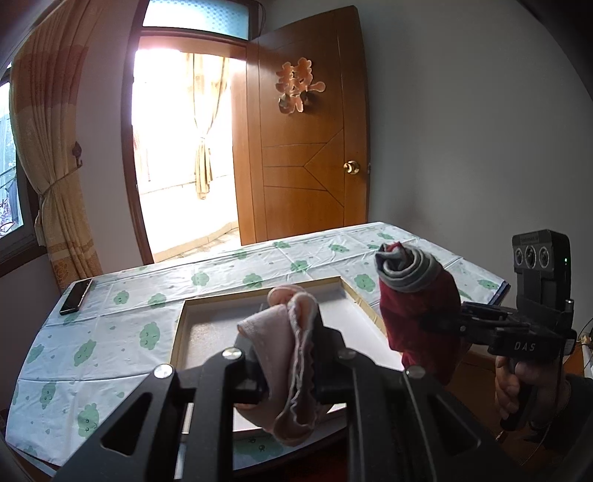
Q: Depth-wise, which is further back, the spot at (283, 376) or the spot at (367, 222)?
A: The spot at (367, 222).
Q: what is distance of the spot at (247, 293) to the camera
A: 0.374 m.
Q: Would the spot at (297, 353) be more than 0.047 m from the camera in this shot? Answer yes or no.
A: Yes.
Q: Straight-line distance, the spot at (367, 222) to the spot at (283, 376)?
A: 1.035 m.
